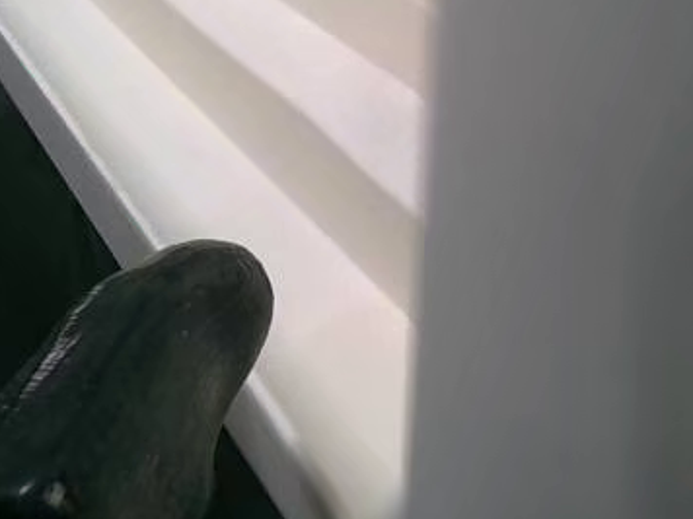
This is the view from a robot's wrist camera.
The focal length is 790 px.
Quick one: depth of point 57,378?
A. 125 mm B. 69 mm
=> B. 69 mm
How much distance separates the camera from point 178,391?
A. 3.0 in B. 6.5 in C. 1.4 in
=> A. 3.0 in
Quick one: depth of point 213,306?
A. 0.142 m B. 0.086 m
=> B. 0.086 m
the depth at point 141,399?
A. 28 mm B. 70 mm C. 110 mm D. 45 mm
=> B. 70 mm
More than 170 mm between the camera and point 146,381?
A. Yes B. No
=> B. No
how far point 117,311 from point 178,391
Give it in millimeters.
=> 9 mm.
